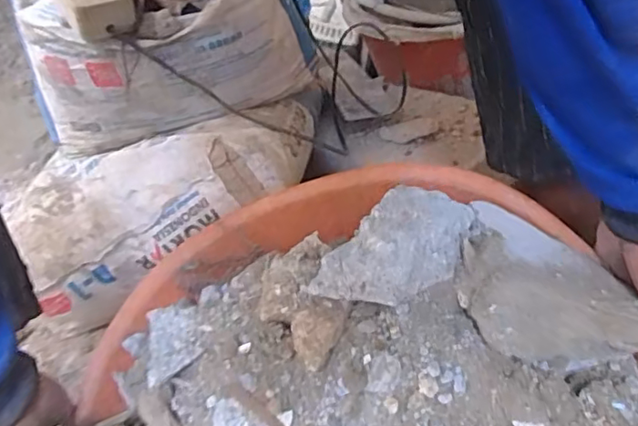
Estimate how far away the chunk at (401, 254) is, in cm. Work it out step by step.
Edges: (331, 299), (439, 191)
Actual size: about 10.2 cm
Size in the image = sqrt((439 - 331)^2 + (299 - 191)^2) = 153 px
Focal length: about 580 px
Depth = focal length * actual size / size in the image = 580 * 10.2 / 153 = 38.7 cm
